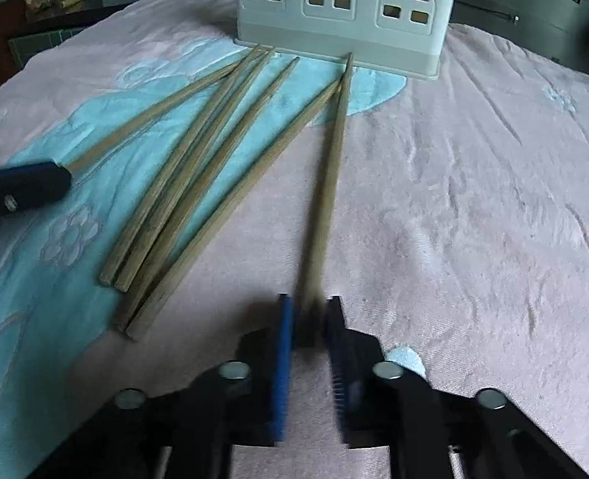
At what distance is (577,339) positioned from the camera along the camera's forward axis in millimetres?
114

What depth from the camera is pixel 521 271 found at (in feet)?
0.451

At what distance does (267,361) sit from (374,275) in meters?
0.068

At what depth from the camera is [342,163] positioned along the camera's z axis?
180 millimetres

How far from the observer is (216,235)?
153 millimetres

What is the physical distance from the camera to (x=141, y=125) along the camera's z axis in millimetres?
204

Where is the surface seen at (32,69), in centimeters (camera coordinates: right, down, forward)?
(-33.4, -20.6, 29.5)

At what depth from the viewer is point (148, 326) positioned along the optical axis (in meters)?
0.125

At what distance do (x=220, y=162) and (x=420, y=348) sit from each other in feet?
0.432

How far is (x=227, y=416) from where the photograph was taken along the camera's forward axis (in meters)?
0.067

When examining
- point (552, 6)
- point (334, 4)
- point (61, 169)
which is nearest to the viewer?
point (61, 169)

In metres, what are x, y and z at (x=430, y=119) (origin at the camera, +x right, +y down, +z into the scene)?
(0.092, -0.081, 0.209)

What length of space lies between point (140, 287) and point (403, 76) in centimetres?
24.6

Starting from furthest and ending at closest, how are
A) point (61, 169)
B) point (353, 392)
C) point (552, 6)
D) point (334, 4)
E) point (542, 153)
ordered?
1. point (552, 6)
2. point (334, 4)
3. point (542, 153)
4. point (61, 169)
5. point (353, 392)

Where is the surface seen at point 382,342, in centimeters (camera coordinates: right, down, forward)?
(3.3, 3.9, 12.2)

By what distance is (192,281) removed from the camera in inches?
5.46

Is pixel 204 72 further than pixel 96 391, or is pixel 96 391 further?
pixel 204 72

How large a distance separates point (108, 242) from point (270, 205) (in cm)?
8.3

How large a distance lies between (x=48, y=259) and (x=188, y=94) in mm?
150

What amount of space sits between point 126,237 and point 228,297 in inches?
2.29

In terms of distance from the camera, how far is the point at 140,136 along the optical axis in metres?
0.198

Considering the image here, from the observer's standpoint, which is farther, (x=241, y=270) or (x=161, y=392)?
(x=241, y=270)

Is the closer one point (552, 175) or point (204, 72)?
point (552, 175)
